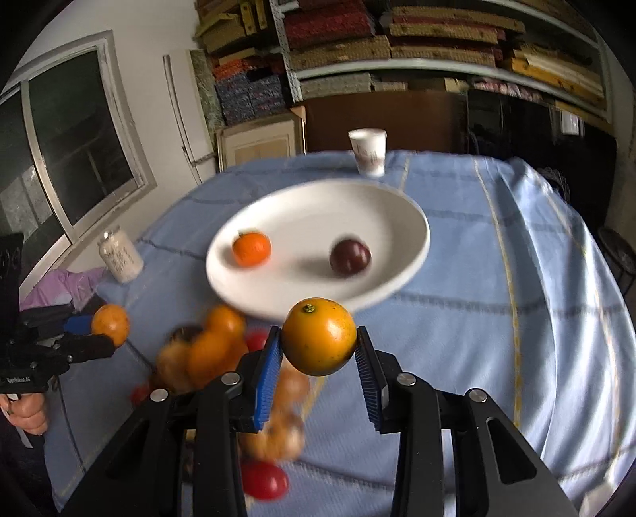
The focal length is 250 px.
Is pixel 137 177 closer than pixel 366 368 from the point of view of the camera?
No

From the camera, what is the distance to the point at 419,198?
1.176 ft

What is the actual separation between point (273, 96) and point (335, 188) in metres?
1.34

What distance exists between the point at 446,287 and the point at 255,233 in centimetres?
21.3

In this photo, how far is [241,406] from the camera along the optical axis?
0.07 metres

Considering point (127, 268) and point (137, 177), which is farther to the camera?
point (137, 177)

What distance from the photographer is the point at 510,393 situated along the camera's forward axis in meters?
0.13

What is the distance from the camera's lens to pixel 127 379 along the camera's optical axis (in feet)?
0.64

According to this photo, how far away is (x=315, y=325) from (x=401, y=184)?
38.1 cm

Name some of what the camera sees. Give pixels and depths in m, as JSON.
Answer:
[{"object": "round table", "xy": [497, 255], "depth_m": 0.237}, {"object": "small tangerine", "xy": [251, 249], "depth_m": 0.262}, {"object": "white can", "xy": [119, 257], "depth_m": 0.307}, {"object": "paper cup", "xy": [370, 153], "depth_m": 0.421}, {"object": "white oval plate", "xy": [398, 223], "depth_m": 0.290}, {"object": "dark plum", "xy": [350, 257], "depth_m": 0.222}]

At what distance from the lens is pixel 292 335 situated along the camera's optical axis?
0.11 meters

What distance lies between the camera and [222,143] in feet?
4.58

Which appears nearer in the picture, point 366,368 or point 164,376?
point 366,368

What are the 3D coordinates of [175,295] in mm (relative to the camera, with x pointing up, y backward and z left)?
(-32, -288, 194)

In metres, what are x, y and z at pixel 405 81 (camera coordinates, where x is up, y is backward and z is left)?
(1.014, -0.954, -0.458)

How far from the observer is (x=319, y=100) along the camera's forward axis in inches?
43.39

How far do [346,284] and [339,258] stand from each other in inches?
1.19

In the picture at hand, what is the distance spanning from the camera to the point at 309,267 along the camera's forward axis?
0.883 ft
